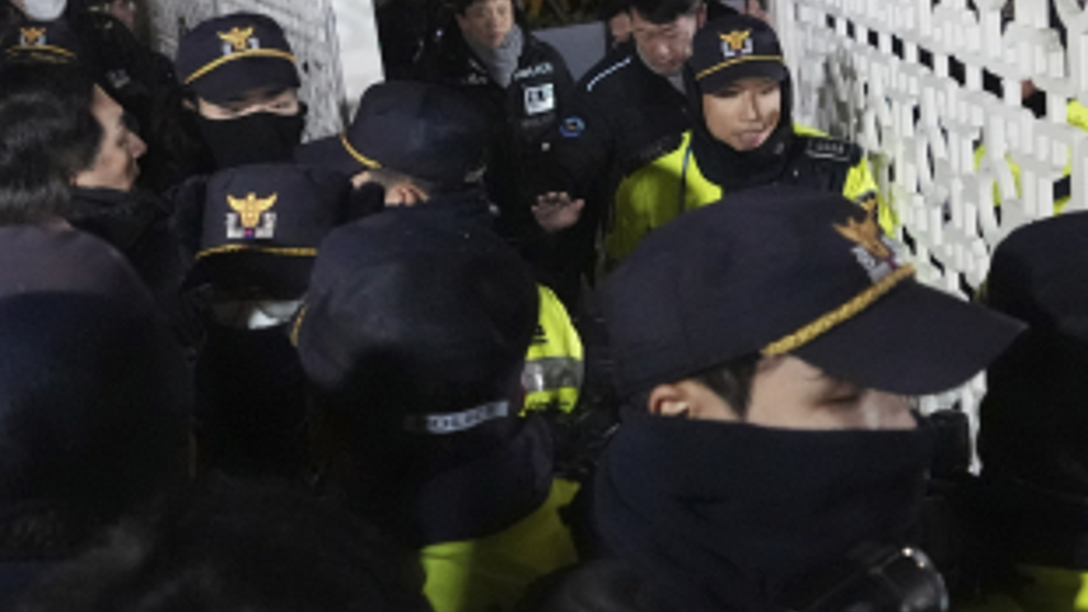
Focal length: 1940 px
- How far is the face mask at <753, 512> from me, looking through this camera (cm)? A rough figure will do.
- approximately 133 cm
